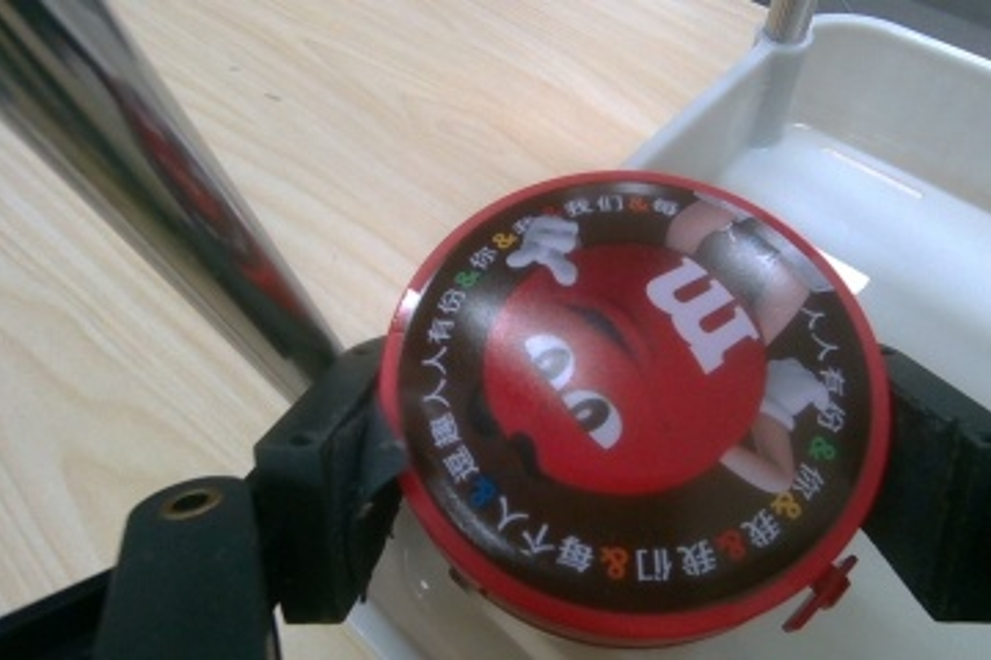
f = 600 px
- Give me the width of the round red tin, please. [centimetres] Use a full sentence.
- To fit around the round red tin, the fingers should spread 6.5 cm.
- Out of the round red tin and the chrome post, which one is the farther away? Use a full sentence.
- Of the round red tin and the chrome post, the more distant from the viewpoint is the round red tin.
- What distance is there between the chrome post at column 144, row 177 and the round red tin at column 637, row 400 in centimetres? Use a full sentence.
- From the chrome post to the round red tin it is 5.7 cm.
